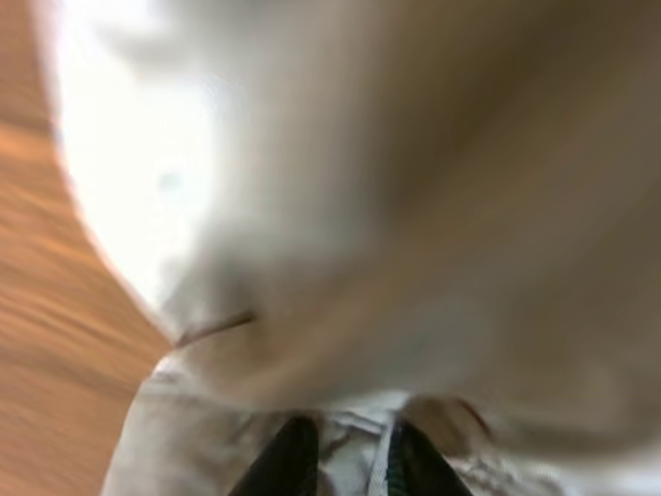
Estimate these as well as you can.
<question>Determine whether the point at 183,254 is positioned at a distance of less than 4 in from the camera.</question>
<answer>no</answer>
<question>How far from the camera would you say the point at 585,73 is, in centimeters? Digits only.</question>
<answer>8.0</answer>
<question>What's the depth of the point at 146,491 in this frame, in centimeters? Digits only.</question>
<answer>15.9</answer>
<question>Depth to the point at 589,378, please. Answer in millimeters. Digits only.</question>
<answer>101</answer>
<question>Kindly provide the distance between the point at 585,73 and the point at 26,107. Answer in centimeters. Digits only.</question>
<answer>11.4</answer>
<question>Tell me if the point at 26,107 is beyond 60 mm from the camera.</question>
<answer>yes</answer>
